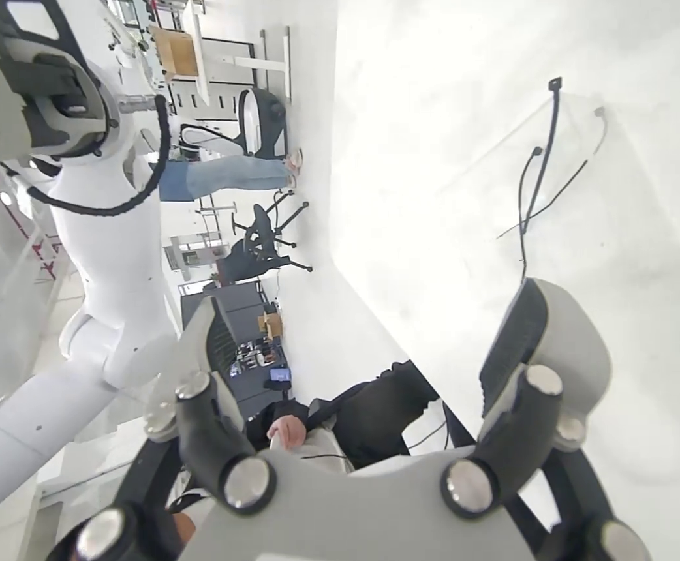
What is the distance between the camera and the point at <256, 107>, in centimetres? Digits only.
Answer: 241.9
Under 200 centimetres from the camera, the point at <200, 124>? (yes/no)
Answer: no
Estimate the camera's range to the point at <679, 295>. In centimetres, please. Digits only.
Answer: 13.0
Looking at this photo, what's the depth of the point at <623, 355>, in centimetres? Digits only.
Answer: 15.5
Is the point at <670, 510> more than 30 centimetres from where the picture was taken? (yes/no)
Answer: no
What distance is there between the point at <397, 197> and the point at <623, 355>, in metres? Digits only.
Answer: 0.235
